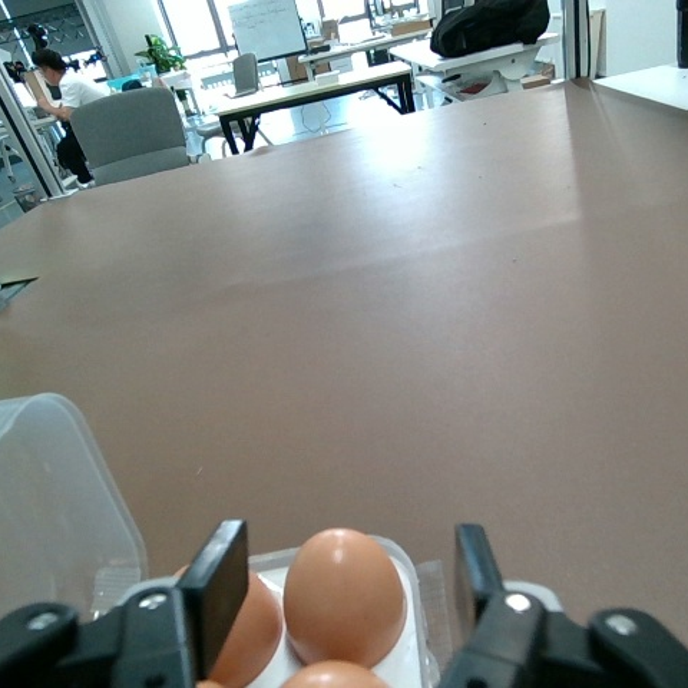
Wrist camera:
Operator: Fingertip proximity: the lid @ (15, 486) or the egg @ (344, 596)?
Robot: The egg.
